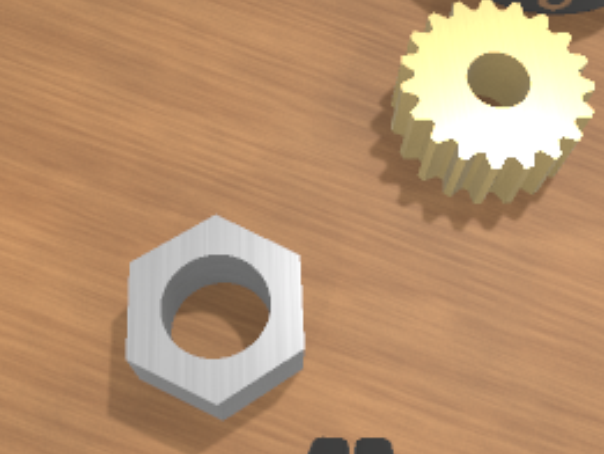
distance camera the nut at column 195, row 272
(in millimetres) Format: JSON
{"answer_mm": 202}
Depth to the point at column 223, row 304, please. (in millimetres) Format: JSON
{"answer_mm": 212}
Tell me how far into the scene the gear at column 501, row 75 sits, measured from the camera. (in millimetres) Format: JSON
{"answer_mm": 225}
